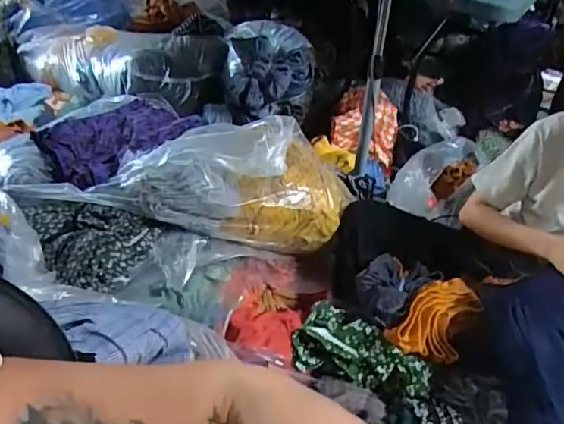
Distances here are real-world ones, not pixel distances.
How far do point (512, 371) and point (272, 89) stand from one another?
1166 mm

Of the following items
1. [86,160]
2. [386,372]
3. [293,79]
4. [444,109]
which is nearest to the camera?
[386,372]

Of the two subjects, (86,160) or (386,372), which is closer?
(386,372)

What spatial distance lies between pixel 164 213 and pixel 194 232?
0.287 ft

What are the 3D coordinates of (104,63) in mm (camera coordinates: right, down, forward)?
(-642, -535, 1819)

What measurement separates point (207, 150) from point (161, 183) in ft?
0.424

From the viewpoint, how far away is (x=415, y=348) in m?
1.048

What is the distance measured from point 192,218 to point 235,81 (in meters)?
0.800

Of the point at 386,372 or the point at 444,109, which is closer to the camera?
the point at 386,372

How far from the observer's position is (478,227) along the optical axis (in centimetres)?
123.4

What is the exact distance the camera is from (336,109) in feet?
6.526

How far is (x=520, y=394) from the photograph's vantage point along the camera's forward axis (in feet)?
3.177

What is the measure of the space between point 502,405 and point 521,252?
0.337m

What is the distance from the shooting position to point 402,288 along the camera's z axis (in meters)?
1.177

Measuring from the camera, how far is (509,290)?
108.5 centimetres

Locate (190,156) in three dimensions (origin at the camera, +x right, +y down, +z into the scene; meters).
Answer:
(-0.210, -0.127, 1.160)

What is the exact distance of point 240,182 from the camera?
1.207 metres

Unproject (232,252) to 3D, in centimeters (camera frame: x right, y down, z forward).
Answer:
(-12.6, 10.4, 126.9)

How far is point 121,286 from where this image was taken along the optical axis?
1138 millimetres

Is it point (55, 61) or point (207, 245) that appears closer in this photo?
point (207, 245)

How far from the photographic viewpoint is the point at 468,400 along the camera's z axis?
3.459ft

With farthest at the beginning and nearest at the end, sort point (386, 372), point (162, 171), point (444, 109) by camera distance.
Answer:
point (444, 109) → point (162, 171) → point (386, 372)

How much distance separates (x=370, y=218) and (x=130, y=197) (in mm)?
612
